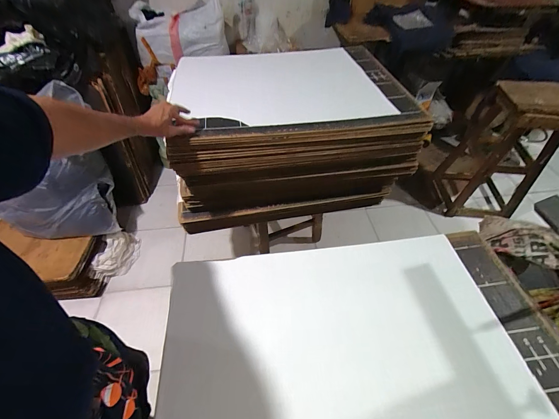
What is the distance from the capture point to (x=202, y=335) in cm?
53.8

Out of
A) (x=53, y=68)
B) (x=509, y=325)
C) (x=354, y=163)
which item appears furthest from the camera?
(x=53, y=68)

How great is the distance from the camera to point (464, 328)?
0.535m

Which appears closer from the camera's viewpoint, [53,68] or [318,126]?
[318,126]

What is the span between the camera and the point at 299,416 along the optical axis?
459 mm

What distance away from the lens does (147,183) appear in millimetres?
1771

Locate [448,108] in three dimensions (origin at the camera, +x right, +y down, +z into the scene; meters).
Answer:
(1.426, -0.858, 2.155)

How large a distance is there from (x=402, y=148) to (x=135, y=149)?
1.599 metres

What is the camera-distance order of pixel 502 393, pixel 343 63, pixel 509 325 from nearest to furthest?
pixel 502 393 → pixel 509 325 → pixel 343 63

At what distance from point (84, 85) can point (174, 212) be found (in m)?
0.831

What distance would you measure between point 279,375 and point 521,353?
0.485 metres

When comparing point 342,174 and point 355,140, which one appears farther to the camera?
point 342,174

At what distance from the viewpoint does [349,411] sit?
465 mm

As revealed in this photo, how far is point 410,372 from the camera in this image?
1.630ft

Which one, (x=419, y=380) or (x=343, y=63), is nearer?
(x=419, y=380)

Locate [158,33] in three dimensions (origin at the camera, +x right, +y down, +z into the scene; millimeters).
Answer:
(-734, -1067, 1541)

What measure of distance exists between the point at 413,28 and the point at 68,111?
79.16 inches

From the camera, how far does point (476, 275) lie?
24.48 inches

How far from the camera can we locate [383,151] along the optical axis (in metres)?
0.826

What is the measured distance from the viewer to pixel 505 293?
1.913 ft

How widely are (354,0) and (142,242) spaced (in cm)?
229.6

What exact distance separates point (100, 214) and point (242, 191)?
982 millimetres

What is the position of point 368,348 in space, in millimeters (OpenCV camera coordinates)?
(186, 293, 535)
